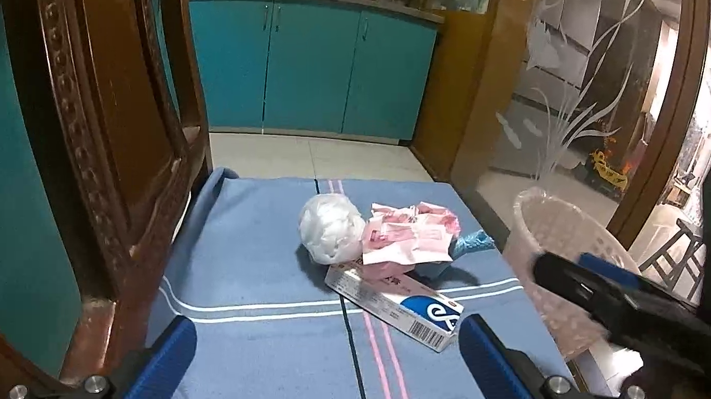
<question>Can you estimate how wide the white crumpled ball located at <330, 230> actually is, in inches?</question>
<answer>approx. 2.5 in</answer>
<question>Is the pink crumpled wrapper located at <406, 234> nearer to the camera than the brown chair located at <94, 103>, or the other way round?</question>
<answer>the brown chair</answer>
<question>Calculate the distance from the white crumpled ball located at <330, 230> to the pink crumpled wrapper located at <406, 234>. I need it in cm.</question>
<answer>approx. 6.7 cm</answer>
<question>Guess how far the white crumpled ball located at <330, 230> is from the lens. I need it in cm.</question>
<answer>approx. 28.7 cm</answer>
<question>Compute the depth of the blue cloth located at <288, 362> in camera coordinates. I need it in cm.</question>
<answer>approx. 24.4 cm</answer>
